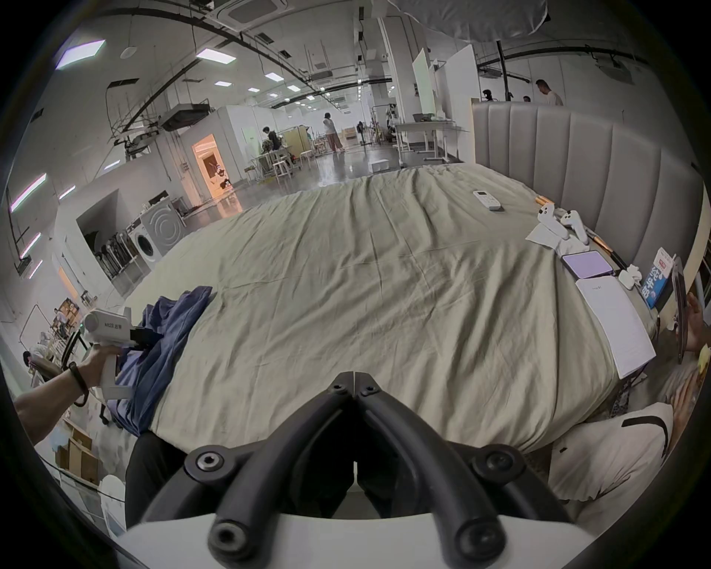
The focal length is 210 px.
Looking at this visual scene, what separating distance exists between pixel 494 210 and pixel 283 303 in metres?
0.600

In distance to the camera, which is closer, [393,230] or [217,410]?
[217,410]

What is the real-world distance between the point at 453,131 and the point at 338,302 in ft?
12.418

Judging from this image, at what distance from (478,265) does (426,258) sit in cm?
10.4

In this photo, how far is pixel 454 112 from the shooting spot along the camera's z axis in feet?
7.574

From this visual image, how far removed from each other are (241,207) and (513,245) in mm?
4313

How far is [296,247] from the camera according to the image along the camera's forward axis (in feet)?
1.766

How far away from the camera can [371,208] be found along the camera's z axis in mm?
636

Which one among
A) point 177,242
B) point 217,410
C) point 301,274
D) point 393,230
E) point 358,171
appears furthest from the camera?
point 358,171

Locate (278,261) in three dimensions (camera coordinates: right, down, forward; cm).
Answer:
(-19.4, -5.8, 50.3)

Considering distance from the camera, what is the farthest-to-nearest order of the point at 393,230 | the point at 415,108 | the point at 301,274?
the point at 415,108
the point at 393,230
the point at 301,274

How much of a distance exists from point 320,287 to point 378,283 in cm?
11.1

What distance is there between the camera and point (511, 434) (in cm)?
14.9

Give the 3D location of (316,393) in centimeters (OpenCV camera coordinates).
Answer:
(-5.0, 13.9, 24.4)

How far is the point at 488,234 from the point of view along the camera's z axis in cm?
41.7

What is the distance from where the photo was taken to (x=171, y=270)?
70.8 centimetres

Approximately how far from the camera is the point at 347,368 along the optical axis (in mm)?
265

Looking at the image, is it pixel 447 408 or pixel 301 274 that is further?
pixel 301 274

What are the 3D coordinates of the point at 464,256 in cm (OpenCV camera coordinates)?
(21.6, -5.6, 37.8)

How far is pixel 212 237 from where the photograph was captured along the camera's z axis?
0.844 m

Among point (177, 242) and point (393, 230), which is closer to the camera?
point (393, 230)

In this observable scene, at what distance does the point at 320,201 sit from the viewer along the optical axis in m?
0.800

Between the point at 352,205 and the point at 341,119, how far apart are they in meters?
7.350
